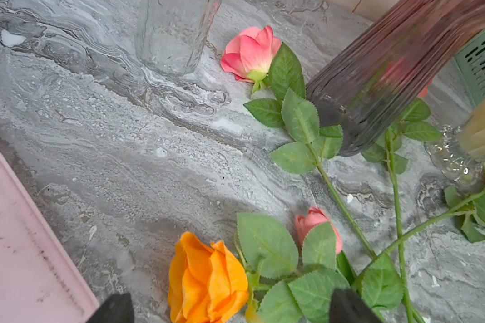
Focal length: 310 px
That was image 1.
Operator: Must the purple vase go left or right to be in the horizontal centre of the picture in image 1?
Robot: left
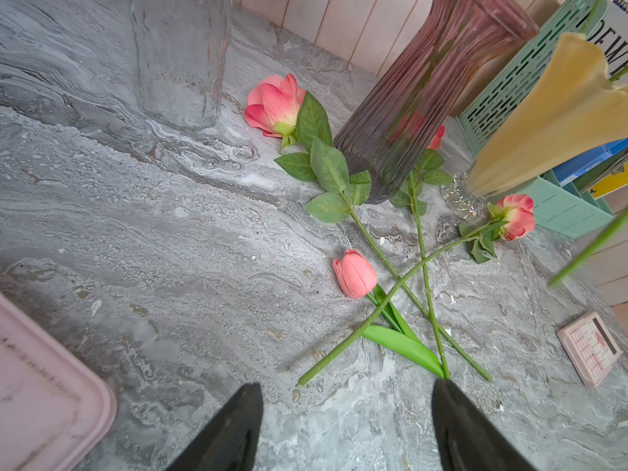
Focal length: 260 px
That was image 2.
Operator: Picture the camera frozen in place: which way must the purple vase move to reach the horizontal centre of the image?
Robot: left
